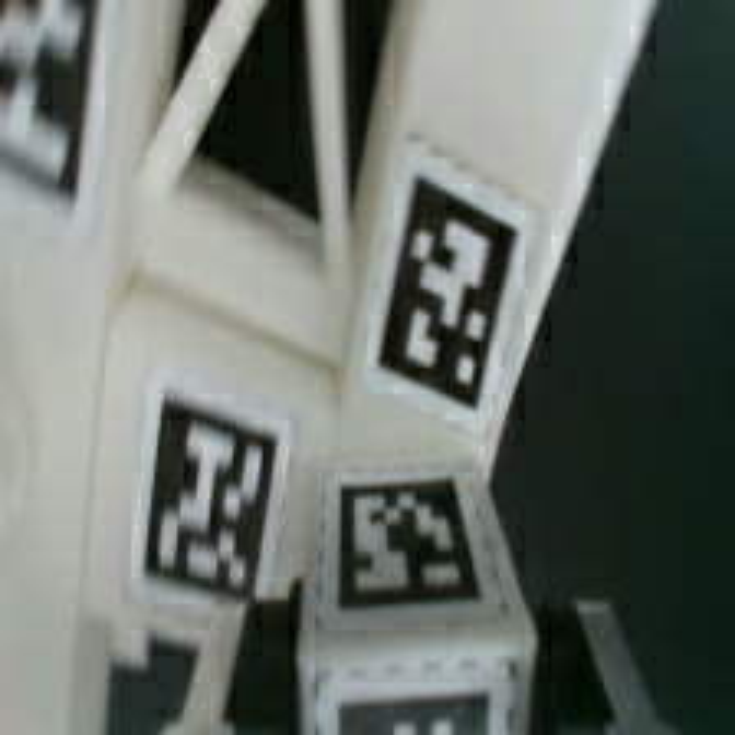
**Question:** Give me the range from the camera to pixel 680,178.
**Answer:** approx. 186 millimetres

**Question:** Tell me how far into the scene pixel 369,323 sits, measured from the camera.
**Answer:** approx. 104 millimetres

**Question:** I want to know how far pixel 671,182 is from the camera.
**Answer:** approx. 186 millimetres

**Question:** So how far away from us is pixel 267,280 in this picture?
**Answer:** approx. 107 millimetres

